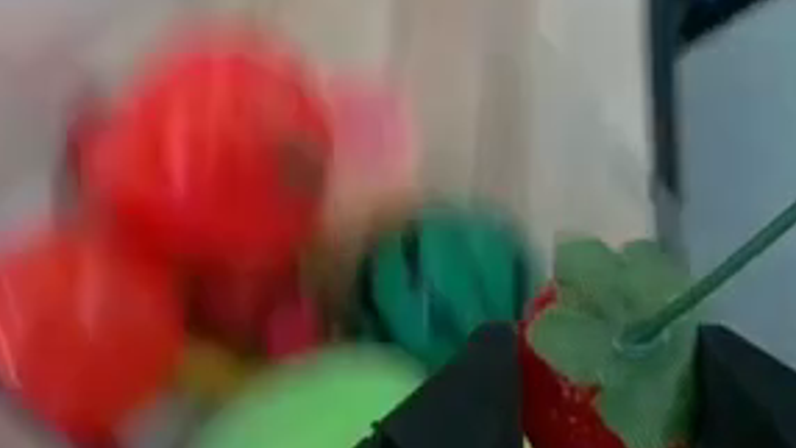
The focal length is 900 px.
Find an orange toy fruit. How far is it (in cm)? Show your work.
Position in the image: (70, 318)
Endpoints: (14, 394), (133, 251)
Span in pixels = sqrt((133 - 14)^2 + (394 - 251)^2) = 186 px
Physical span: about 4.0 cm
Depth = focal length * physical span / span in pixels = 900 * 4.0 / 186 = 19.4 cm
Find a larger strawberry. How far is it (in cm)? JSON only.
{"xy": [608, 335], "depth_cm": 10.1}
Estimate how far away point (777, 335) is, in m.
1.78
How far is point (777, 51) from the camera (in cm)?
211.4
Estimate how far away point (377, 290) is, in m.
0.26
